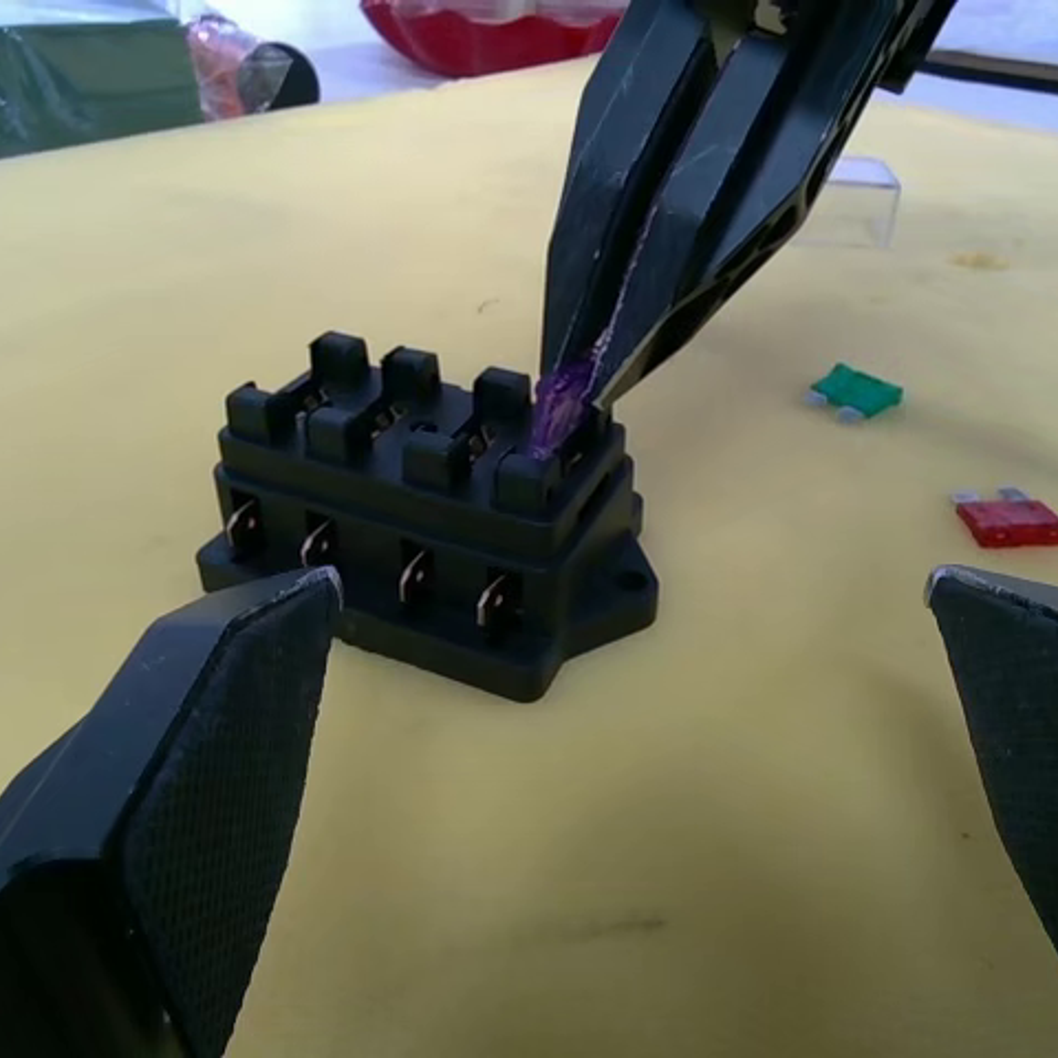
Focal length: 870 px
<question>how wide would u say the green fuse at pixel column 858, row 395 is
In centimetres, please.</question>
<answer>2</answer>
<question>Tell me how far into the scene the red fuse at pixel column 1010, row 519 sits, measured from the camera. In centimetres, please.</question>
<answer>17</answer>
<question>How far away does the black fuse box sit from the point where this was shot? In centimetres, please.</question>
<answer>13</answer>
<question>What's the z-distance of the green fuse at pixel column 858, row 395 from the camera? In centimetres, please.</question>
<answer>21</answer>
